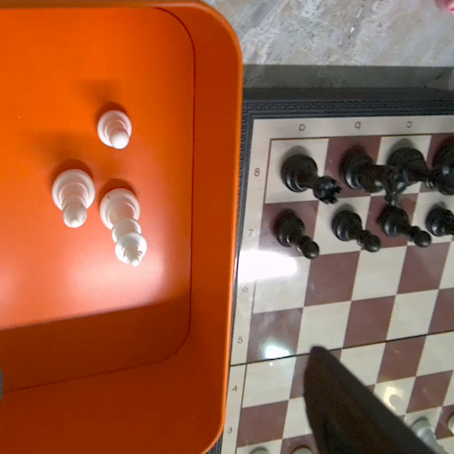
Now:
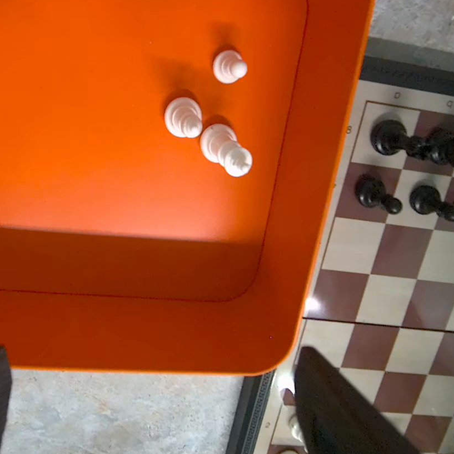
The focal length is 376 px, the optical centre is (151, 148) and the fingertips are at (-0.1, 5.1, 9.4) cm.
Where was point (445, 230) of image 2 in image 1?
[372, 249]
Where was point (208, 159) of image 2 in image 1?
[110, 228]
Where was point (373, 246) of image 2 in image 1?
[302, 280]
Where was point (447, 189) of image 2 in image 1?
[368, 209]
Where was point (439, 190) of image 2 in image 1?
[359, 213]
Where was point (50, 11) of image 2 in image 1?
out of view
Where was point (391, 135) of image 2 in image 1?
[300, 172]
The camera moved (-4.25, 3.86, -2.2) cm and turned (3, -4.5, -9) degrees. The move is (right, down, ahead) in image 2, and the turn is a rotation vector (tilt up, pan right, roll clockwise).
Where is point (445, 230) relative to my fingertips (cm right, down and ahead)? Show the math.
Same point in image 1: (372, 249)
Lens distortion: small
Corrected for the turn = (372, 249) rotated by (-3, 4.5, 9) degrees = (396, 314)
Shift in y = 314 − 230 = 84 px
Pixels from centre = 314 − 148 = 166 px
Depth = (focal length × move down − pixels from centre × move ahead) ÷ shift = (376 × 3.86 − 166 × (-2.2)) ÷ 84 = (1451.36 − (-365.2)) ÷ 84 = 1816.56 ÷ 84 = 21.6 cm
Right of the camera ≈ 17.0 cm
Down from the camera ≈ 4.4 cm
Offset = (right, down, depth) − fingertips = (17.0, 4.4, 21.6) − (-0.1, 5.1, 9.4) = (17.1, -0.7, 12.2) cm
Between the fingers? no
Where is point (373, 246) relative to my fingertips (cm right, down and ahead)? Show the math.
Same point in image 1: (302, 280)
Lens distortion: small
Corrected for the turn = (302, 280) rotated by (-3, 4.5, 9) degrees = (315, 333)
Shift in y = 333 − 246 = 87 px
Pixels from centre = 333 − 148 = 185 px
Depth = (focal length × move down − pixels from centre × move ahead) ÷ shift = (376 × 3.86 − 185 × (-2.2)) ÷ 87 = (1451.36 − (-407)) ÷ 87 = 1858.36 ÷ 87 = 21.4 cm
Right of the camera ≈ 12.7 cm
Down from the camera ≈ 5.2 cm
Offset = (right, down, depth) − fingertips = (12.7, 5.2, 21.4) − (-0.1, 5.1, 9.4) = (12.8, 0.1, 12.0) cm
Between the fingers? no
